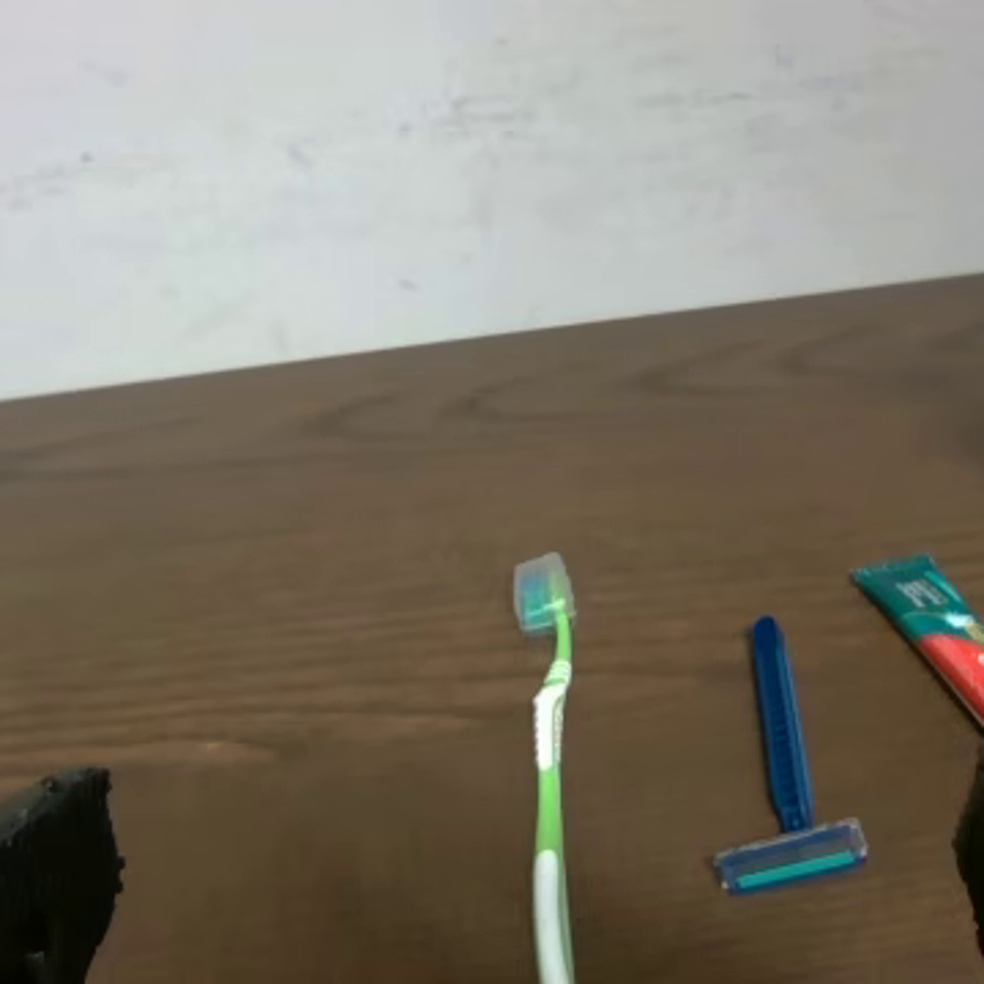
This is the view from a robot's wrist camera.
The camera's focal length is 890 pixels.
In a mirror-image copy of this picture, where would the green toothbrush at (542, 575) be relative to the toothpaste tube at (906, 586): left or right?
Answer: right
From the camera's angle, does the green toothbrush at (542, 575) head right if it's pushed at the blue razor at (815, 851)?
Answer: yes
